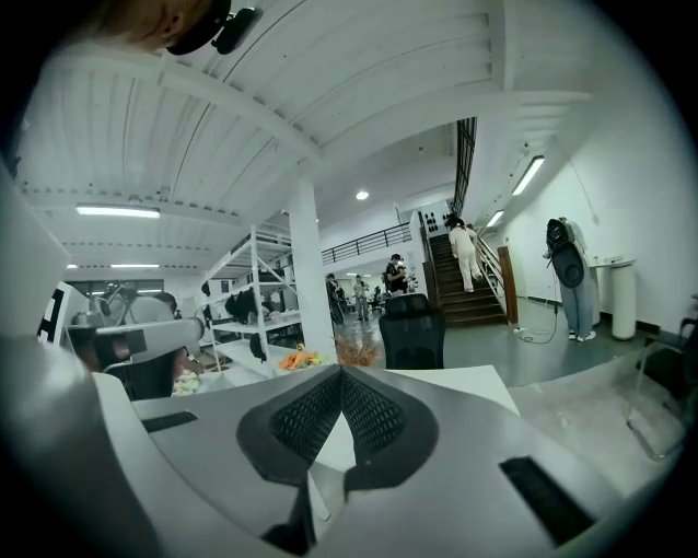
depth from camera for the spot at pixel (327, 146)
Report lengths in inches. Maybe 62 inches.
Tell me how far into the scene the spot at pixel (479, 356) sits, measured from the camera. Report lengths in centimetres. The camera is 160 centimetres from the spot at pixel (479, 356).
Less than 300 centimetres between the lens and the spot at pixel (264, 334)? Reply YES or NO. YES
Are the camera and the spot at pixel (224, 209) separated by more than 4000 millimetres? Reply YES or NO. NO
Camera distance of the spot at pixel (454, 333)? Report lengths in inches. About 99 inches.
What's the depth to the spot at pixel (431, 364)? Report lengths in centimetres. Approximately 106 centimetres.
